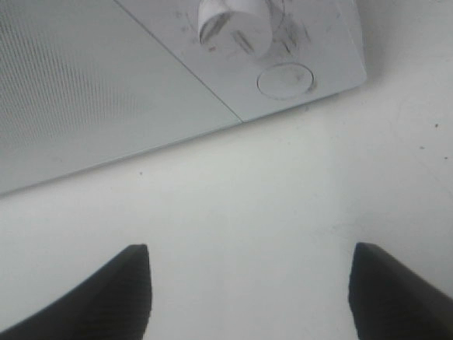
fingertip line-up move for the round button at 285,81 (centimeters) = right: 2.7, up: 3.8
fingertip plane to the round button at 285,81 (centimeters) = 14.9
